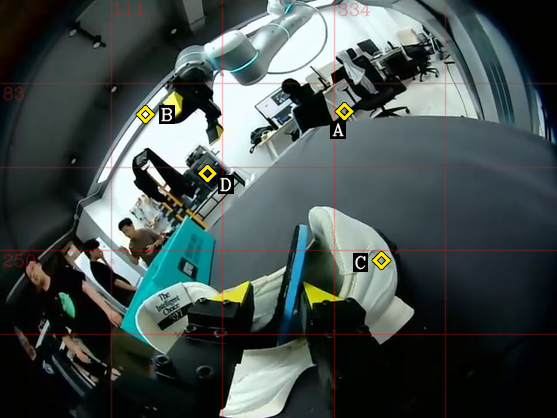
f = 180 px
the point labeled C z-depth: 0.09 m
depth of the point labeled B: 2.04 m
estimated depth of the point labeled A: 2.69 m
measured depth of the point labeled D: 2.46 m
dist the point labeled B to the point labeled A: 3.32 m
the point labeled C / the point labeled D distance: 2.66 m
